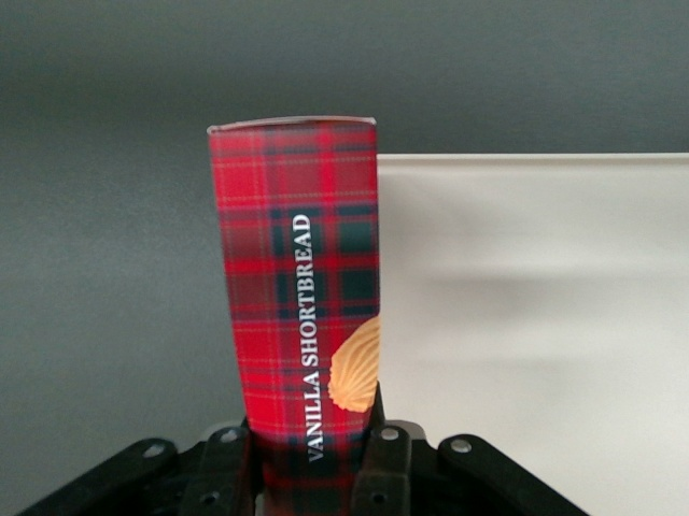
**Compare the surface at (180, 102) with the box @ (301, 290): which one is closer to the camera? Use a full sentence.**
Looking at the surface at (180, 102) and the box @ (301, 290), what sits nearer the lens is the box @ (301, 290).

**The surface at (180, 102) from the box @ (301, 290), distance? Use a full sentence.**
Measured point to point, the surface at (180, 102) and the box @ (301, 290) are 7.9 inches apart.

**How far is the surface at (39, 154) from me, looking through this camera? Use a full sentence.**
The camera is separated from the surface at (39, 154) by 9.9 inches.

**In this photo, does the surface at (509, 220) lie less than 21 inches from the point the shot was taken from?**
yep

